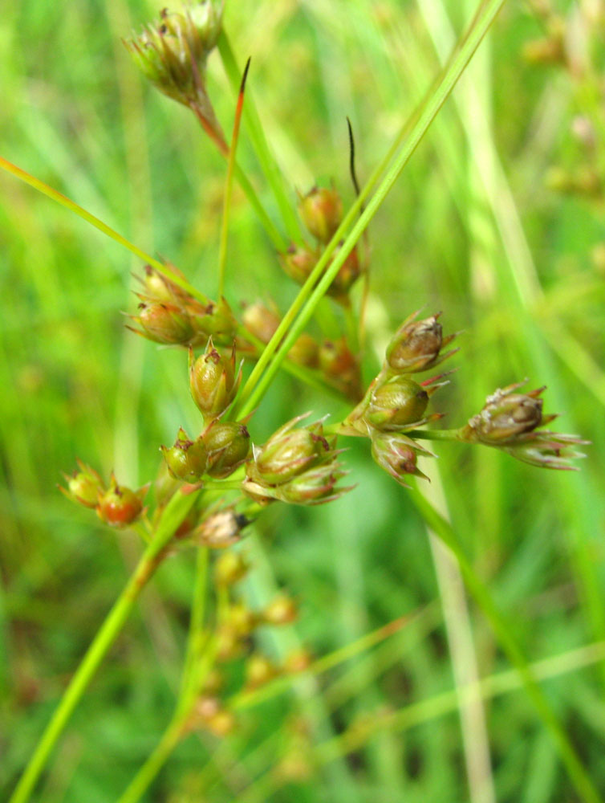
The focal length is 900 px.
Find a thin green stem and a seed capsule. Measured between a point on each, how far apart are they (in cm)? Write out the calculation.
Thin green stem: at (229, 185), depth ≈ 4.9 cm
Seed capsule: at (213, 381), depth ≈ 4.4 cm
Offset in the image plane ≈ 1.1 cm
Depth offset = 4.9 - 4.4 = 0.5 cm
Total distance = √(offset in the image plane² + depth offset²) = √(1.1² + 0.5²) = 1.2 cm
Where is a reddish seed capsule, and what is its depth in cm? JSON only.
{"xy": [120, 504], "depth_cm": 5.0}
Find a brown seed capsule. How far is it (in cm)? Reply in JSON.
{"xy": [416, 345], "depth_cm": 4.7}
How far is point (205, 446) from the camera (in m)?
0.044
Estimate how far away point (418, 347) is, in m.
0.047
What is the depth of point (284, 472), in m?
0.044
